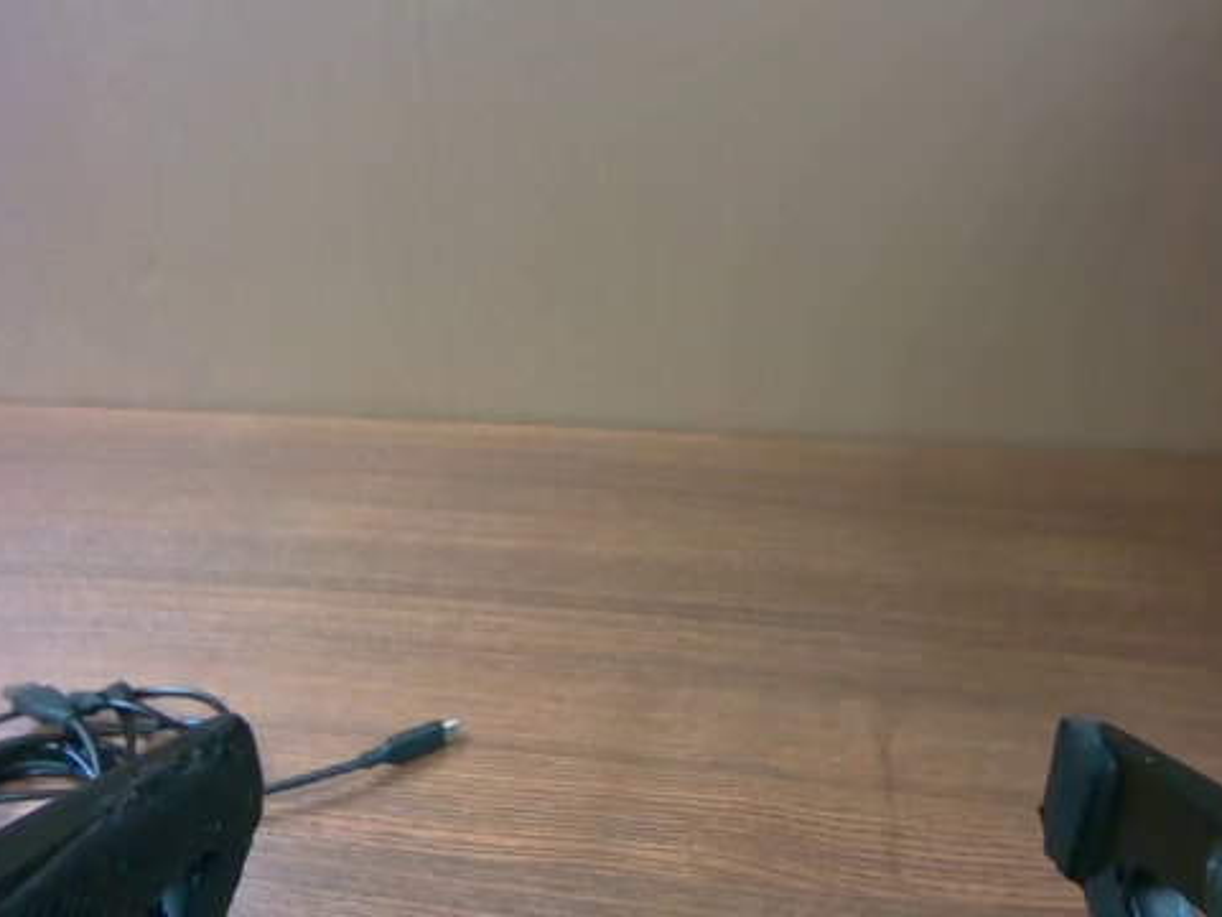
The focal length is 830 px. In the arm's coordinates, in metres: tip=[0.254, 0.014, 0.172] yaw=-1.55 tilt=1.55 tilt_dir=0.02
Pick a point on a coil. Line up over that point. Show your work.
Coil: at (16, 750)
Going straight down, the gripper lands: below the picture
Error right in the picture ~ -0.255 m
Error up in the picture ~ 0.167 m
Picture right, in the arm's axes = (cos(yaw), sin(yaw)) = (cos(-1.55), sin(-1.55)) = (0.021, -1.000)
Picture up, in the arm's axes = (-sin(yaw), cos(yaw)) = (1.000, 0.021)
Move = error right * picture right + error up * picture up = -0.255 * (0.021, -1.000) + 0.167 * (1.000, 0.021) = (0.162, 0.259) m
Target = tip + move = (0.254, 0.014) + (0.162, 0.259) = (0.416, 0.273) m
Distance to move = sqrt(0.162**2 + 0.259**2) = 0.305 m
Lined up before the move (within 0.02 m)? 0.305 >= 0.02, so no
